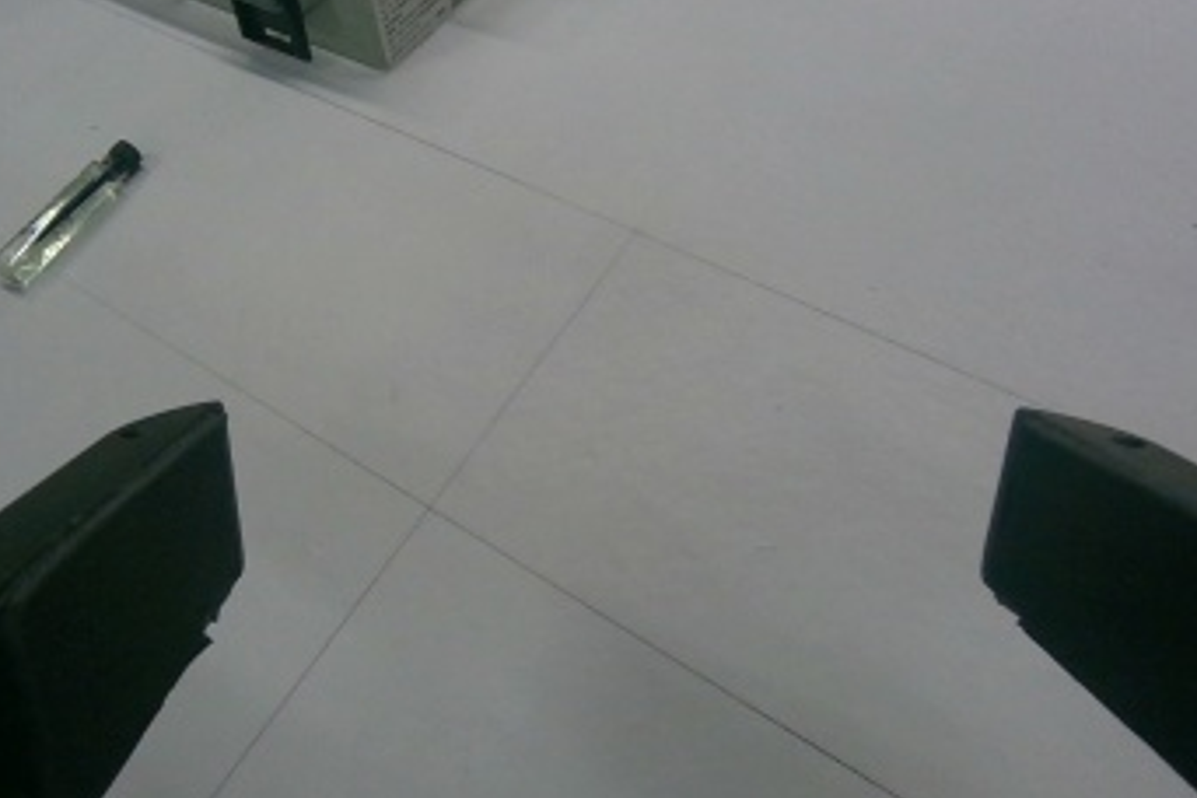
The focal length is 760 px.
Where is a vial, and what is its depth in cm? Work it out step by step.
Pixel: (64, 218)
Endpoints: (2, 279), (133, 147)
Size in pixels = sqrt((133 - 2)^2 + (279 - 147)^2) = 186 px
Physical size ≈ 5.3 cm
Distance = focal length * physical size / size in pixels = 760 * 5.3 / 186 = 21.7 cm
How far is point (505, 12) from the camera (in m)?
0.259
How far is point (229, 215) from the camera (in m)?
0.220
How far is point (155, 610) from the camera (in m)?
0.073
